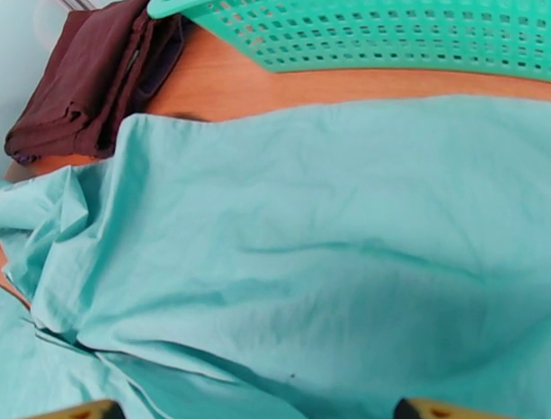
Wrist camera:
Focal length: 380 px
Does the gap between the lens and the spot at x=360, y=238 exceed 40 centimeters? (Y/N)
N
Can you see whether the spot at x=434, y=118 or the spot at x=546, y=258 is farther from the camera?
spot at x=434, y=118
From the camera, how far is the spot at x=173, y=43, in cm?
36.7
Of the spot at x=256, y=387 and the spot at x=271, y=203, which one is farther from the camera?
spot at x=271, y=203
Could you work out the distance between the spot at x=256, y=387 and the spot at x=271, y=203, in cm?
10.6
